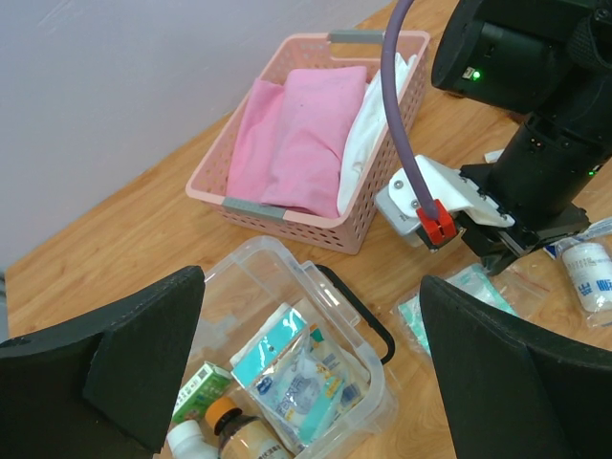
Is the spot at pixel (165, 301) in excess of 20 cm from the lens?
no
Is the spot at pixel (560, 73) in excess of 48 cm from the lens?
no
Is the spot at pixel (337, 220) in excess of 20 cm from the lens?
yes
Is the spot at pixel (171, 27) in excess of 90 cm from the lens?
no
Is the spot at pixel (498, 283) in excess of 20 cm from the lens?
yes
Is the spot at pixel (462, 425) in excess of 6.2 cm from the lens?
yes
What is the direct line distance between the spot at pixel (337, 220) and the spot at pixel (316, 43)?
31.2 cm
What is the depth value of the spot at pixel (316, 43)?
52.5 cm
